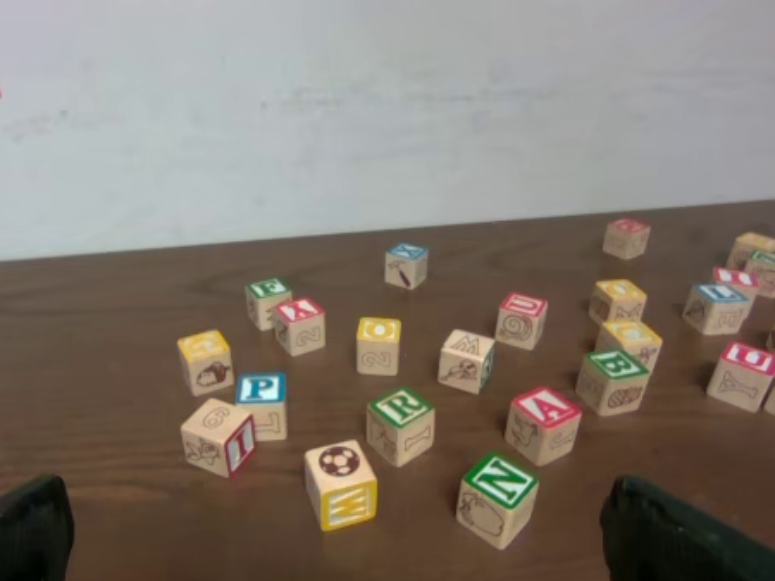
The lateral shift required before the jaws line up with the red-lettered cube at <746, 369> is 0.267 metres right.
Lining my fingers up with the block at <496, 497> takes a sideways move of 0.081 metres right.
